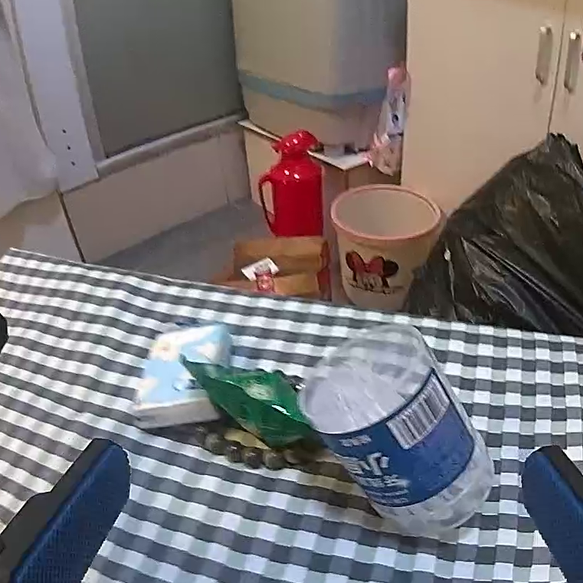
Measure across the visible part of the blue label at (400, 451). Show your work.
Physical span ≈ 5.3 cm
Edges: (354, 478), (461, 417)
Span in pixels = sqrt((461 - 354)^2 + (478 - 417)^2) = 123 px
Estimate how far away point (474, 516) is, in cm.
22.2
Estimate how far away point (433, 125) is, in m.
0.925
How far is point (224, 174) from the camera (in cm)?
142.7
